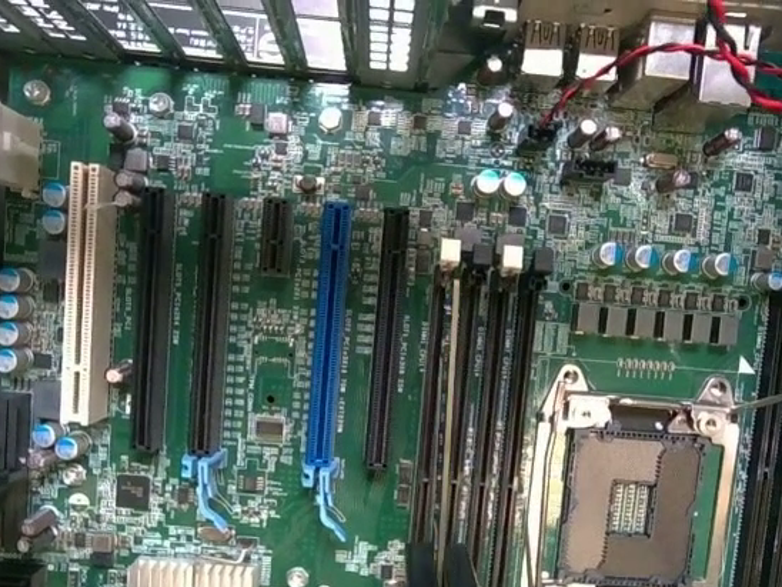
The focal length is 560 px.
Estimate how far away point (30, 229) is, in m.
0.197
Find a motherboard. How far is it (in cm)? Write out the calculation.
Pixel: (326, 327)
Edges: (1, 370), (732, 408)
Span in the image = √((732 − 1)² + (408 − 370)²) = 732 px
Physical span ≈ 26.3 cm
Depth = focal length × physical span ÷ span in the image = 560 × 26.3 ÷ 732 = 20.1 cm
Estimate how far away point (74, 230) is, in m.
0.183
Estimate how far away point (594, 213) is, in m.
0.204
